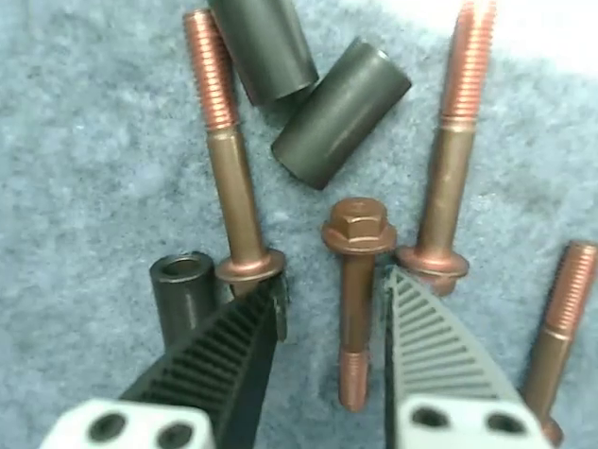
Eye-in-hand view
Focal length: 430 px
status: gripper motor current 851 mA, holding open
[request] distance from the spot at (194,194) to the copper bolt at (356,281)?
[reply] 5.4 cm
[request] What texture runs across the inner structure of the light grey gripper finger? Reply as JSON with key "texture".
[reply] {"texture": "ribbed"}
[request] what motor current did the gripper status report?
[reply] The gripper motor current was reported as 851 mA.
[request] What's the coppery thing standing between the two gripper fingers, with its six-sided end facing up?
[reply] It's a flanged hex-head bolt.
[request] At what distance from the camera does the copper bolt at (356,281) appear?
[reply] 12.5 cm
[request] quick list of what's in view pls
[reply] copper-coloured bolts, dark cylindrical sleeves, two gripper fingers, blue-grey surface
